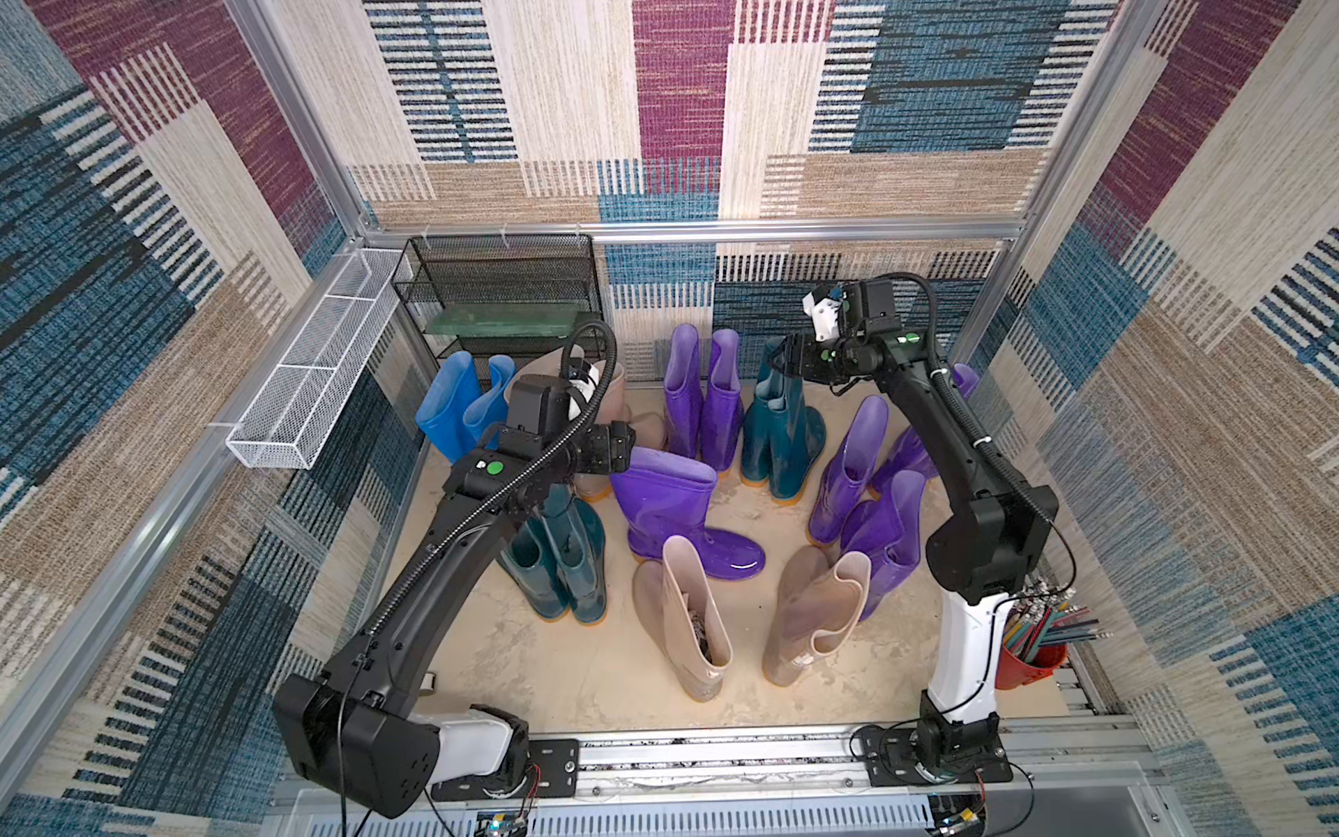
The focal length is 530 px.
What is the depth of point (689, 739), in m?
0.783
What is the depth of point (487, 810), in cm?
72.3
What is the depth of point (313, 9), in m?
0.711
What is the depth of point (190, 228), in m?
0.625
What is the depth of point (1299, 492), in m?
0.564
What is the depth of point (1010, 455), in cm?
105.7
